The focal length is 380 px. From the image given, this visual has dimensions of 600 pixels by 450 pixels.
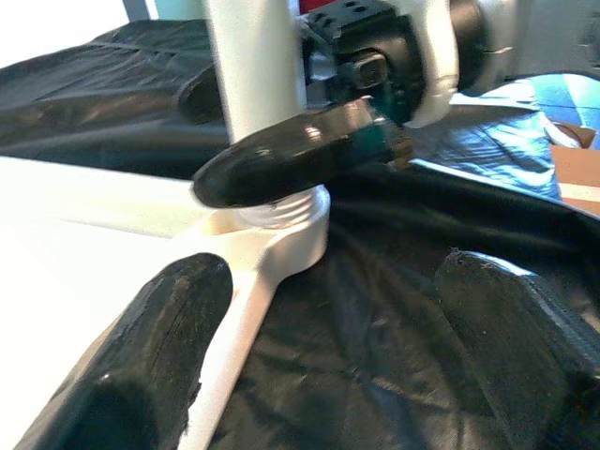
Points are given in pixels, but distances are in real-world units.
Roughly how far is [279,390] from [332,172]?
9.9 cm

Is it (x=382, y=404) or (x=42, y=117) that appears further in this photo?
(x=42, y=117)

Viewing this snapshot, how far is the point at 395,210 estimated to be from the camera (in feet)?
0.804

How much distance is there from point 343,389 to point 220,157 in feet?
0.363

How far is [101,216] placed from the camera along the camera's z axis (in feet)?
0.794

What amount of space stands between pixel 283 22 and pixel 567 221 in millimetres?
189

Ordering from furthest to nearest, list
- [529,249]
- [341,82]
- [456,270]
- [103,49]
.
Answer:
[103,49]
[529,249]
[341,82]
[456,270]

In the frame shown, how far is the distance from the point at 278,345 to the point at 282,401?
0.087 feet

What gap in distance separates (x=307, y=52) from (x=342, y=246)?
109 mm

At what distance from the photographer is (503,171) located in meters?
0.276

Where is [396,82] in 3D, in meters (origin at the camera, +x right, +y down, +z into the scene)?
(0.038, -0.058, 0.153)

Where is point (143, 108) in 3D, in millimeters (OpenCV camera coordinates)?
(-164, -121, 388)

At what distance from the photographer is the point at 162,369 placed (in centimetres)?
6.5

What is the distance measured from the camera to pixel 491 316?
7.9 cm

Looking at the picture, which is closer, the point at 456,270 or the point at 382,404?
the point at 456,270

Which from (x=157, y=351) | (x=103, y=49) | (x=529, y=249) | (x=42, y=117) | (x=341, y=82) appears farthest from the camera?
(x=103, y=49)

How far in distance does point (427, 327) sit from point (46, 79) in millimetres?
550

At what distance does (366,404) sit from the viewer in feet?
0.524

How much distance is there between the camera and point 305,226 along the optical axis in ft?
0.649

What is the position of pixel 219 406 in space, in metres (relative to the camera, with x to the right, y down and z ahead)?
(-0.035, 0.076, 0.159)

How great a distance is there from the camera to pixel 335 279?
210 millimetres

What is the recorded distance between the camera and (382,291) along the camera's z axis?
7.90 inches
